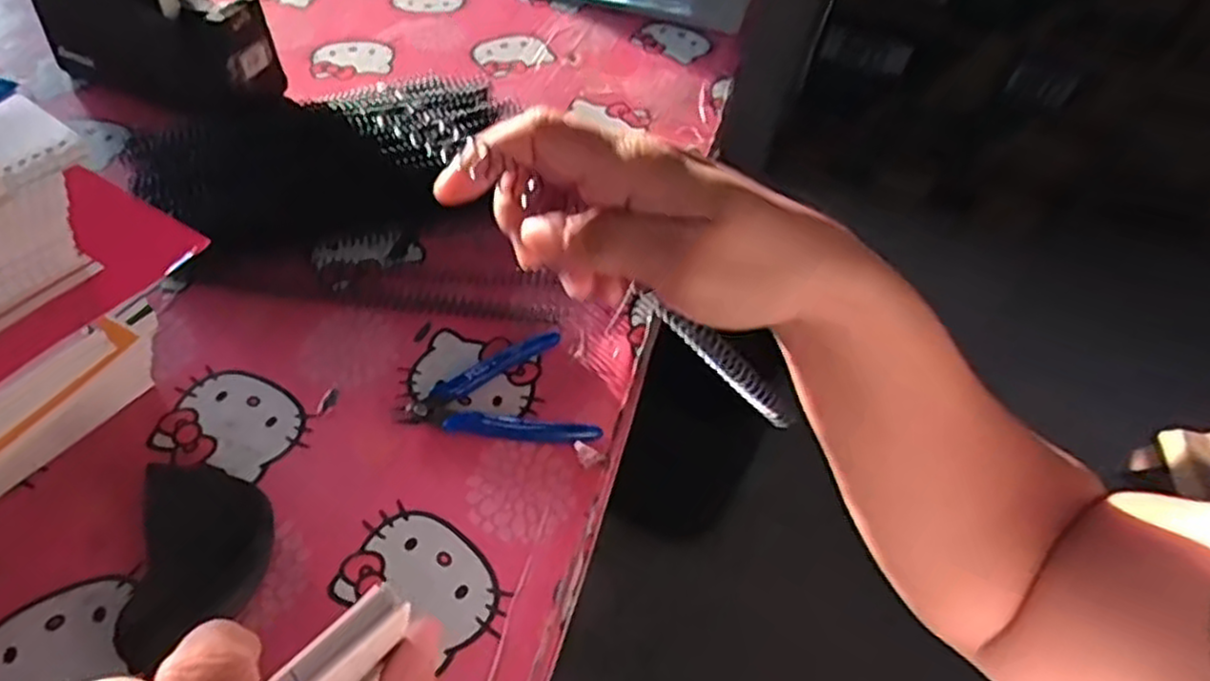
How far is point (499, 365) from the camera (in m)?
0.46
